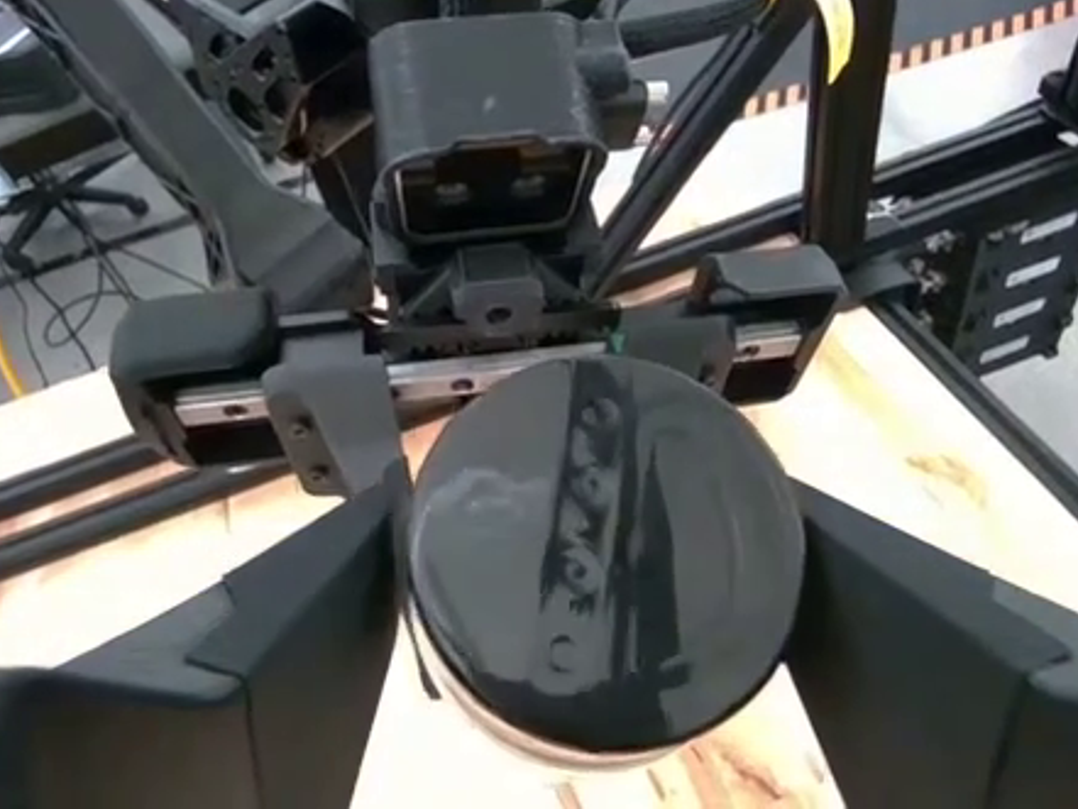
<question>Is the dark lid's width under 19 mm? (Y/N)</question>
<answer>N</answer>
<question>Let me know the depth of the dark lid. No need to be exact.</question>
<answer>85 mm</answer>
